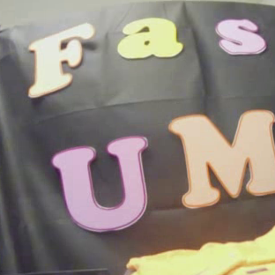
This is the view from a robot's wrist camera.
How much further away from here is the surface at (66, 111) than the yellow clothes at pixel (243, 262)?
Options: 61.0 cm | 107.3 cm | 188.5 cm | 34.7 cm
61.0 cm
Looking at this photo, what's the depth of the surface at (55, 21)?
Options: 109.8 cm | 59.9 cm | 201.0 cm | 32.7 cm
109.8 cm
Work out how far the surface at (201, 8) is from the camera's viewpoint.
Options: 192.5 cm | 108.5 cm | 61.2 cm | 341.5 cm
108.5 cm
Depth to the surface at (167, 98), please.
Options: 44.5 cm | 184.6 cm | 90.6 cm
90.6 cm
Could you estimate how far the surface at (254, 73) is from the camera?
Options: 180.0 cm | 47.5 cm | 92.5 cm | 350.3 cm
92.5 cm
What's the z-distance of the surface at (42, 145) from the camera?
Options: 348.2 cm | 94.0 cm | 180.9 cm | 48.9 cm
94.0 cm
Guess how far the surface at (131, 195) is from the lens.
Options: 123.1 cm | 272.9 cm | 183.3 cm | 82.7 cm
82.7 cm
